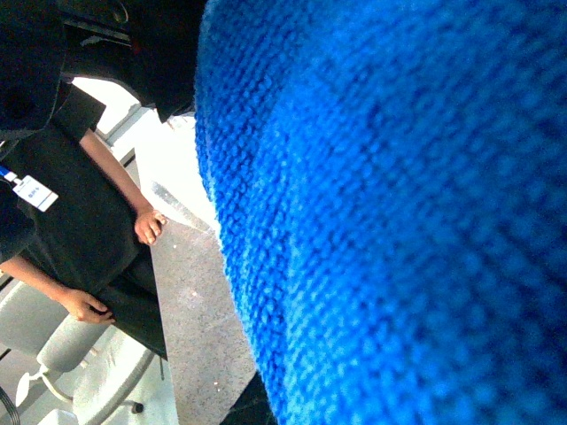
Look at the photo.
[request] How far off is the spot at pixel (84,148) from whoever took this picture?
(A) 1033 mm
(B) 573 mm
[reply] A
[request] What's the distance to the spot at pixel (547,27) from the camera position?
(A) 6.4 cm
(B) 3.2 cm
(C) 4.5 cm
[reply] A
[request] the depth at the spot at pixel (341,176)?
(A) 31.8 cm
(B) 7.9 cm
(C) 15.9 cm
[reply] B
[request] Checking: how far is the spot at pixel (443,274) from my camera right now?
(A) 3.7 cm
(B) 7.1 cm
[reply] B
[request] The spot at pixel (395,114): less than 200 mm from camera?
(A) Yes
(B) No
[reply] A
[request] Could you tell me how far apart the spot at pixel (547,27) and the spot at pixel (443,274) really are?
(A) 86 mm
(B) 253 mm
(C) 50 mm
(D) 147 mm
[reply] C
